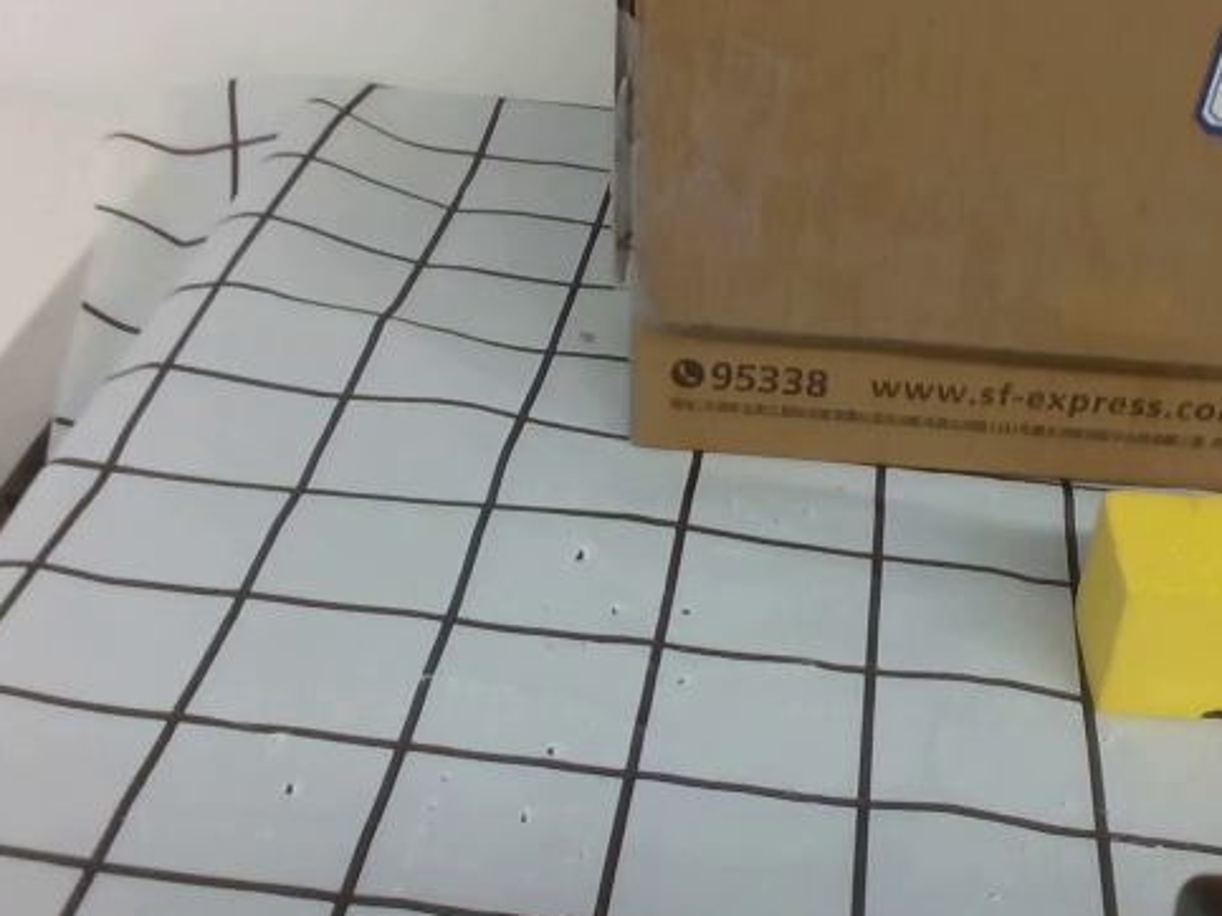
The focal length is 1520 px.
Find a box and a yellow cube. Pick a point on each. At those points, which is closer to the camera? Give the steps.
Box: at (1119, 226), depth ≈ 34.6 cm
Yellow cube: at (1187, 593), depth ≈ 31.0 cm
Comparison: 31.0 < 34.6
Closer: yellow cube
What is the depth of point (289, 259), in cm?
46.2
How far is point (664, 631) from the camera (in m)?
0.345
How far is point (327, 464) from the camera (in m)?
0.387
